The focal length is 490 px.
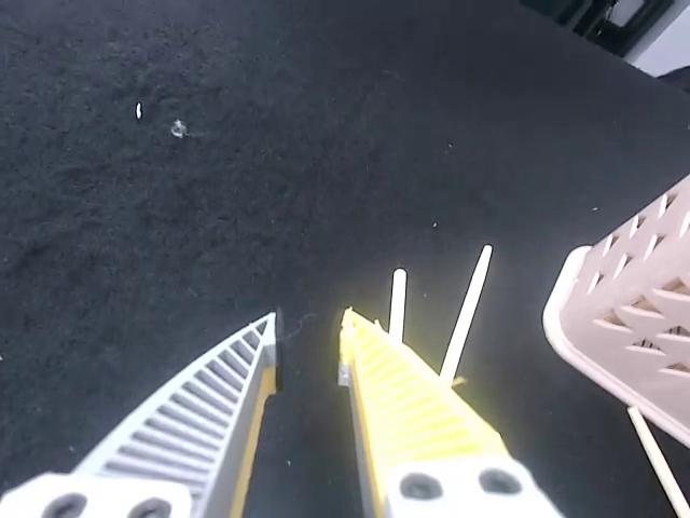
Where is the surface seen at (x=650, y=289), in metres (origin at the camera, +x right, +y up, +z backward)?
(0.116, -0.014, -0.178)

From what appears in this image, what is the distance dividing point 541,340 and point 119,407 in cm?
17.8

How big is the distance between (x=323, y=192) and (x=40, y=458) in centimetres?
15.1

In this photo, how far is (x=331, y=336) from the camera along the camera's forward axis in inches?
7.84

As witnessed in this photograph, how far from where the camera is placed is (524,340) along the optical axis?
223mm

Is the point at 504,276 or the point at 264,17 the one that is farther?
the point at 264,17

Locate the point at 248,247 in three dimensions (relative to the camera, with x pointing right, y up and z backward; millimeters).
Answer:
(-36, 2, -209)

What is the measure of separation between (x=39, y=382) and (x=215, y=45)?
0.606 ft

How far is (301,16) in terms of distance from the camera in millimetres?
293

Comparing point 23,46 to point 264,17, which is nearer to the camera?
point 23,46

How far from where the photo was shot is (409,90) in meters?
0.287

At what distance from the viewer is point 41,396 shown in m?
0.162

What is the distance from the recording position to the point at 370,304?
0.693ft

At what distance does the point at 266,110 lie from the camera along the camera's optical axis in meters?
0.250

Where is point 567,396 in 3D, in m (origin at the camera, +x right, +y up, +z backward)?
(0.102, -0.063, -0.213)

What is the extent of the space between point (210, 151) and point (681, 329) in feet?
0.673

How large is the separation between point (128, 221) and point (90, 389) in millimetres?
67

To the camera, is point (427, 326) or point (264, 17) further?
point (264, 17)

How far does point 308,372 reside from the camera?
0.189 metres

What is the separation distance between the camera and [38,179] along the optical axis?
198 millimetres

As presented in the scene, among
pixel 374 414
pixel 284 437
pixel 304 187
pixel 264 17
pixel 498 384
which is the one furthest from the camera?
pixel 264 17

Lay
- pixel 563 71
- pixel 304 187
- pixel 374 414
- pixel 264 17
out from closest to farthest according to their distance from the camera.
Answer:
1. pixel 374 414
2. pixel 304 187
3. pixel 264 17
4. pixel 563 71

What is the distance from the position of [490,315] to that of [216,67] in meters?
0.184
